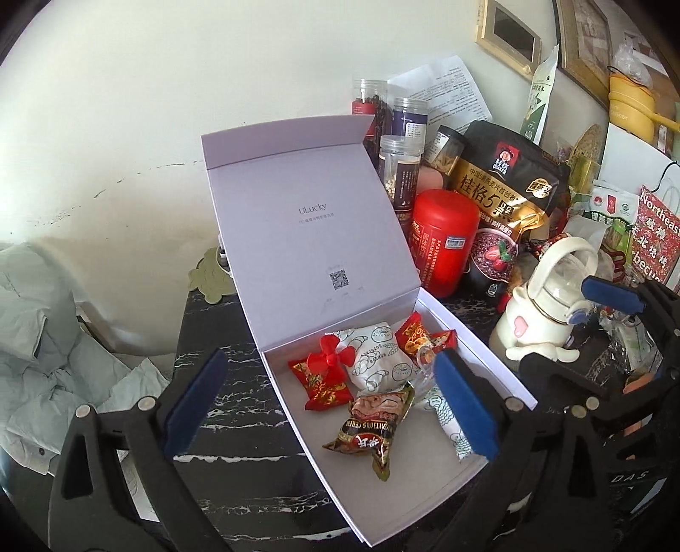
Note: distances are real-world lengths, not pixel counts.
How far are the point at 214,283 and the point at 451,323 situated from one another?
0.381 m

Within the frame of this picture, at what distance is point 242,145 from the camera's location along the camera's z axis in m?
0.268

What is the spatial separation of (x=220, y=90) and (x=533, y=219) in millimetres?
530

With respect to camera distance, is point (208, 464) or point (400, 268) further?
point (400, 268)

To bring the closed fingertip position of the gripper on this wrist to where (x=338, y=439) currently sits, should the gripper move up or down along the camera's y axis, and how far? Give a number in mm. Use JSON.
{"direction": "down", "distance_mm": 118}

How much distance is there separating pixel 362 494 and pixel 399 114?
500 mm

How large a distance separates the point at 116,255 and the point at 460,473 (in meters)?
0.730

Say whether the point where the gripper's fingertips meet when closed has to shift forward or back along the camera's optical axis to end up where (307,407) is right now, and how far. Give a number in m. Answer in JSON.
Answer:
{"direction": "forward", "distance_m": 0.117}

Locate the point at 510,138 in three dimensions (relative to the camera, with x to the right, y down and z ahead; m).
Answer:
(0.278, -0.208, 0.296)

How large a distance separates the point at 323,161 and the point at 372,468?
370 mm

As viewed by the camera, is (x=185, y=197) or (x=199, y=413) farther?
(x=185, y=197)

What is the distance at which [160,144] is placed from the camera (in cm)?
35.4

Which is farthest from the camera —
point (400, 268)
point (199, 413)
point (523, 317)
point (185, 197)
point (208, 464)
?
point (185, 197)

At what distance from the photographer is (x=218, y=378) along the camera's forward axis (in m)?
0.095

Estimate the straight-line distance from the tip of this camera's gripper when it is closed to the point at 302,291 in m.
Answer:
0.159

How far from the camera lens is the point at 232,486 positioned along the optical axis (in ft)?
0.611

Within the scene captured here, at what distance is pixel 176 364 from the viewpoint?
302 mm

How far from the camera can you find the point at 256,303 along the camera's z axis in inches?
10.52

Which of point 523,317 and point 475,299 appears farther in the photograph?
point 475,299

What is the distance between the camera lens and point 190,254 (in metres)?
0.504

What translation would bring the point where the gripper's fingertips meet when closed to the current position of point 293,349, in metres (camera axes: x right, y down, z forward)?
(-0.042, 0.051, 0.150)

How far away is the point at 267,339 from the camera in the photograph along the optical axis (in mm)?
263

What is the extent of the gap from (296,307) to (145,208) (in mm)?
398

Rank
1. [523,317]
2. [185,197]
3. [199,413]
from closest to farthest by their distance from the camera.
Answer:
[199,413] → [523,317] → [185,197]

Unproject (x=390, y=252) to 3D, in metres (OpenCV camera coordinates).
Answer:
(0.075, -0.025, 0.330)

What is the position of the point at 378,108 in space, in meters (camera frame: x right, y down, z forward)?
(0.076, -0.265, 0.359)

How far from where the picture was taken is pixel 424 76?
0.359 metres
